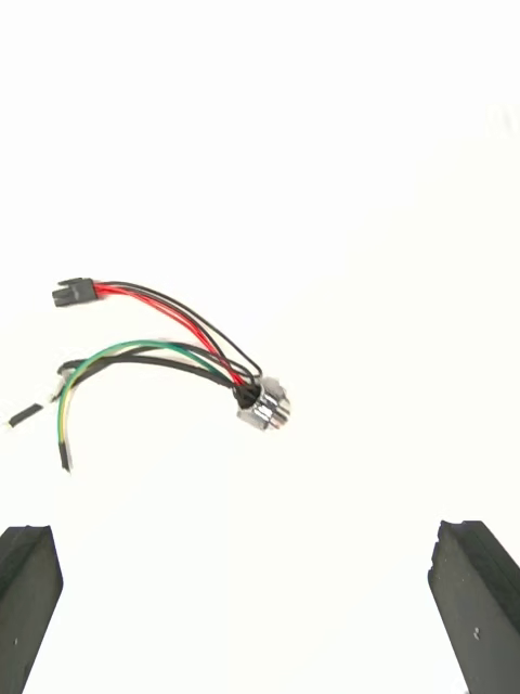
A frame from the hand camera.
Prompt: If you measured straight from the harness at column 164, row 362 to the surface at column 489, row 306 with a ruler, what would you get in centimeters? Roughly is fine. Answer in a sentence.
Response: The real-world distance between the harness at column 164, row 362 and the surface at column 489, row 306 is approximately 27 centimeters.

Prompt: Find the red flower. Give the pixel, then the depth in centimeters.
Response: I can't find the red flower in this picture.

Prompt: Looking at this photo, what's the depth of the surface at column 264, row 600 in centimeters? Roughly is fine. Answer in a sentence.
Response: Seen from the camera, the surface at column 264, row 600 lies at a depth of 32 centimeters.

